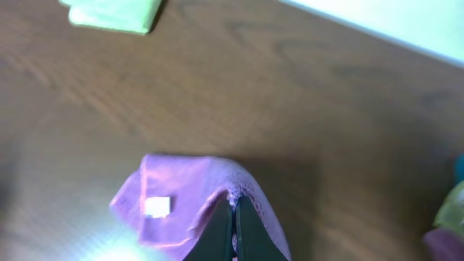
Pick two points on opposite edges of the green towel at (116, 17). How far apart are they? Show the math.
Actual size ≈ 15.3 cm
Opposite edges: (69, 17), (154, 17)
Size in the image = 154 − 69 = 85 px
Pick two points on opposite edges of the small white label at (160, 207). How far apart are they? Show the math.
Actual size ≈ 3.3 cm
Opposite edges: (144, 207), (170, 207)
Size in the image = 170 − 144 = 26 px
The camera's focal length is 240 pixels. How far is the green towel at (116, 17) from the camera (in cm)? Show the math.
Depth = focal length × actual size / size in the image = 240 × 15.3 / 85 = 43.2 cm
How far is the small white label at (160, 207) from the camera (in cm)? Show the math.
Depth = focal length × actual size / size in the image = 240 × 3.3 / 26 = 30.5 cm
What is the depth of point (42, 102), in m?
0.37
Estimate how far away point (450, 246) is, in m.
0.27
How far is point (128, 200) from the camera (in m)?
0.31
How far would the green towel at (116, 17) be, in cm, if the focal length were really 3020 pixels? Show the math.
Depth = focal length × actual size / size in the image = 3020 × 15.3 / 85 = 543.6 cm
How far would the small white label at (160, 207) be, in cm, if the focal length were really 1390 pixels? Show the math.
Depth = focal length × actual size / size in the image = 1390 × 3.3 / 26 = 176.4 cm
